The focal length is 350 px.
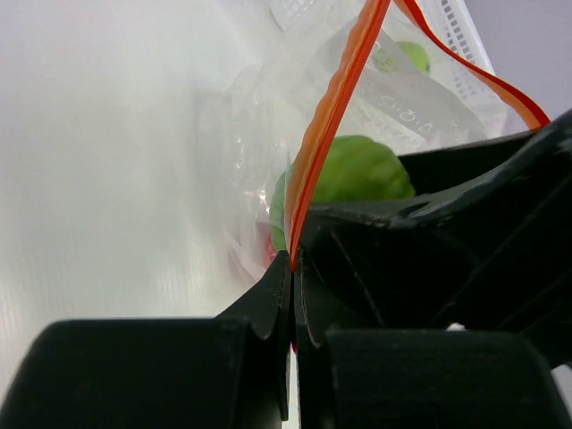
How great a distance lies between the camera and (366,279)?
0.380 feet

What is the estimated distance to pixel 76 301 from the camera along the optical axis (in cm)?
25.7

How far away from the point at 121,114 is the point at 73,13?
0.09 metres

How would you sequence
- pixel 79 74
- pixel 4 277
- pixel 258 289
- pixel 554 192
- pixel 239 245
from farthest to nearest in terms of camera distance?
pixel 239 245, pixel 79 74, pixel 4 277, pixel 258 289, pixel 554 192

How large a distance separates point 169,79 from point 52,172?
0.433 ft

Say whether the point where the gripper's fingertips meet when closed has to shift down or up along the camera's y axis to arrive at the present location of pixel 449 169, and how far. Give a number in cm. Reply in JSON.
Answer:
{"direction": "up", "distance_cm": 4.0}

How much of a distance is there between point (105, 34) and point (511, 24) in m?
0.67

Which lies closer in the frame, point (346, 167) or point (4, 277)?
point (346, 167)

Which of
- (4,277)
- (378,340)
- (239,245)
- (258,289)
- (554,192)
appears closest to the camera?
(378,340)

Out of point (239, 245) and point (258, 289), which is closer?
point (258, 289)

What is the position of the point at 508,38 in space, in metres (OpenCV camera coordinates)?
(0.393, -0.319, 0.624)

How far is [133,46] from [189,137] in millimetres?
90

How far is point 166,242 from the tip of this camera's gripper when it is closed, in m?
0.19

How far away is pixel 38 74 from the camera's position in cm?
26.2

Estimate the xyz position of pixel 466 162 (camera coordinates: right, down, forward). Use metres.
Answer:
(0.077, -0.023, 0.152)

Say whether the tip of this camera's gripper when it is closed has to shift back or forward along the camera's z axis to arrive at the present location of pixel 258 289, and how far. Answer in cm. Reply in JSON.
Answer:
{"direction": "back", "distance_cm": 4.8}

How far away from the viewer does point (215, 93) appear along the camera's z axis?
0.35m

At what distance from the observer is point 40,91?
0.855ft

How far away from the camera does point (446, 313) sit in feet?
0.29

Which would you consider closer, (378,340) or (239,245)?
(378,340)

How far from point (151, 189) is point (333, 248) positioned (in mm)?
222

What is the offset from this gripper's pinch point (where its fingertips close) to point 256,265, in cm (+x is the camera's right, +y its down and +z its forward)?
(-3.6, 3.2, 20.2)

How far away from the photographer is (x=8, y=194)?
0.24m

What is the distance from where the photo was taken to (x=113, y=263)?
0.903ft

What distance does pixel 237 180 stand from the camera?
35.2 centimetres

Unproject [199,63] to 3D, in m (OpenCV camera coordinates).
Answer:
(-0.090, -0.149, 0.343)
